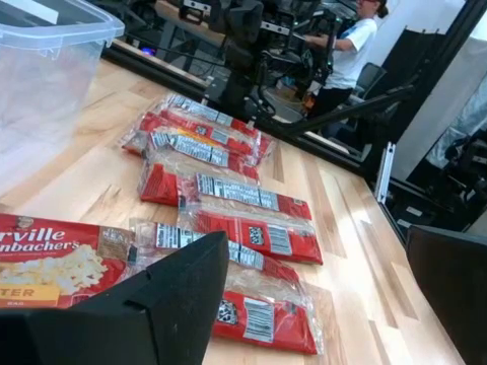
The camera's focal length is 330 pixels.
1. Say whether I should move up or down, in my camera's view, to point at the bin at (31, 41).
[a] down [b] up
b
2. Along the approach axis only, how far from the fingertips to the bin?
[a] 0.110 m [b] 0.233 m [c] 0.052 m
a
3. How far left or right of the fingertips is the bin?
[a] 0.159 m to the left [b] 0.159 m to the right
a
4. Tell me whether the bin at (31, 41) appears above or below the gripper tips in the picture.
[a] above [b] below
a
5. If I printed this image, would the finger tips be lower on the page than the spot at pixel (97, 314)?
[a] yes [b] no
b
